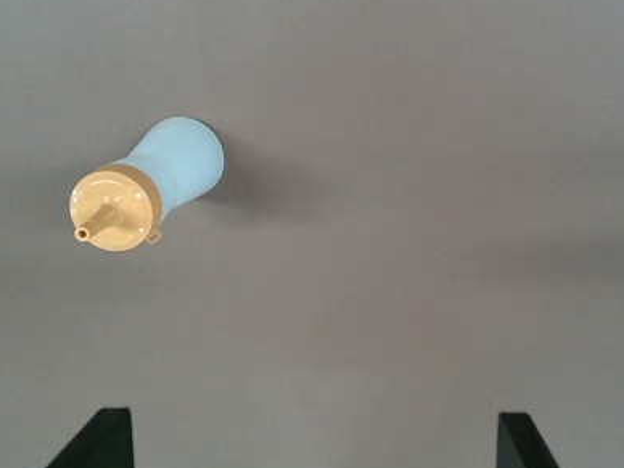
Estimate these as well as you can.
the surface at 12,388 distance to camera: 25.6in.
the surface at 28,171 range from camera: 22.3in.
the surface at 362,245 distance from lens: 22.1in.
the surface at 481,356 distance to camera: 23.2in.
distance from the surface at 460,78 to the surface at 12,388: 20.7in.
depth to the surface at 460,78: 19.8in.
range the surface at 28,171 to the surface at 362,245: 12.0in.
